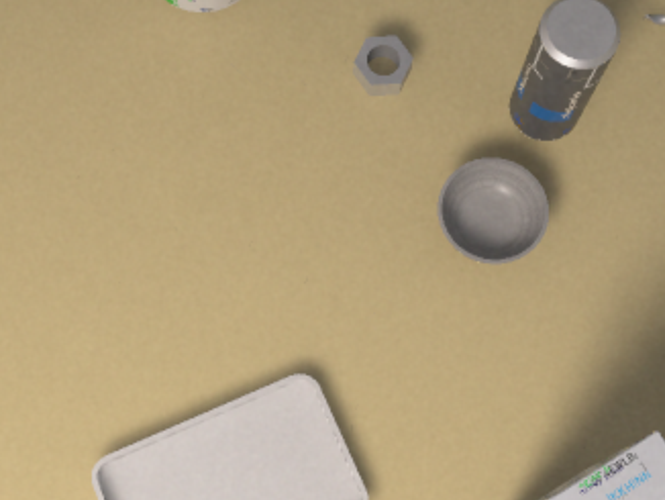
Query: Report the depth value at the surface at 464,390. Measure in mm. Roughly is fine.
Result: 884 millimetres, roughly.
Query: What's the distance from my viewpoint to the tray at 229,490, in mm? Roughly is fine.
Result: 857 millimetres.
Query: dist the tray at 229,490 to the bowl at 492,211, in mm? Roughly is fine.
Result: It comes to 277 millimetres.
Query: Judging from the image, how far is the surface at 235,96 from the surface at 176,433, in mm? Roughly is fine.
Result: I get 256 millimetres.
Query: Compute the depth of the bowl at 492,211 in camera coordinates. Measure in mm. Roughly is fine.
Result: Somewhere near 919 millimetres.
Query: What depth would a depth sensor at the camera report for the surface at 309,403, in mm? Roughly is fine.
Result: That's 876 millimetres.
